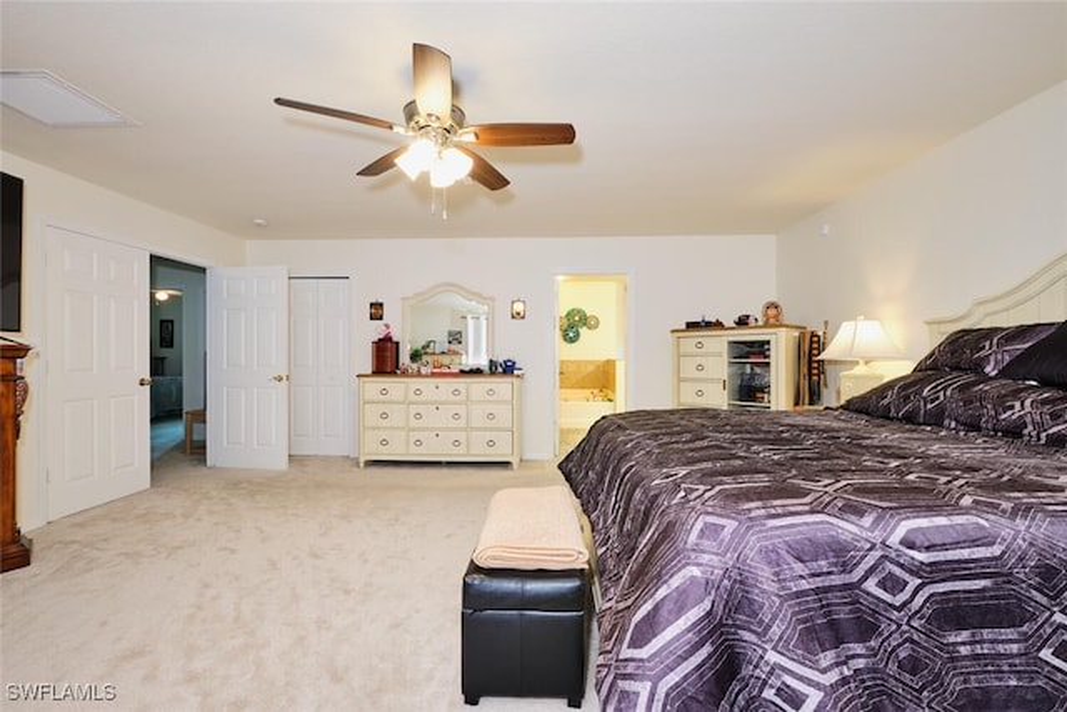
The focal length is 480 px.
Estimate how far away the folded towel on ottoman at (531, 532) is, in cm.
161.2
